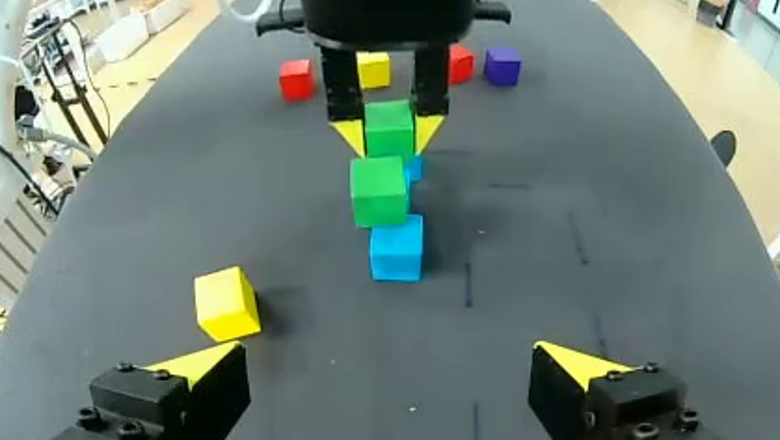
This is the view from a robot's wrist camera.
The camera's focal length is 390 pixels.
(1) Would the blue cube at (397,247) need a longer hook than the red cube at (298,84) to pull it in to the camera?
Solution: no
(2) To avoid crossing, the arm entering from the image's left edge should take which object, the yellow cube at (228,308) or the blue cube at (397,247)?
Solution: the yellow cube
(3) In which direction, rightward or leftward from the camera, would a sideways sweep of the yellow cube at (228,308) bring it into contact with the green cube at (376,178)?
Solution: rightward
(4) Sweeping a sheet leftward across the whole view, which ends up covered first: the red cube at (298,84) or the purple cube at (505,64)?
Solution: the purple cube
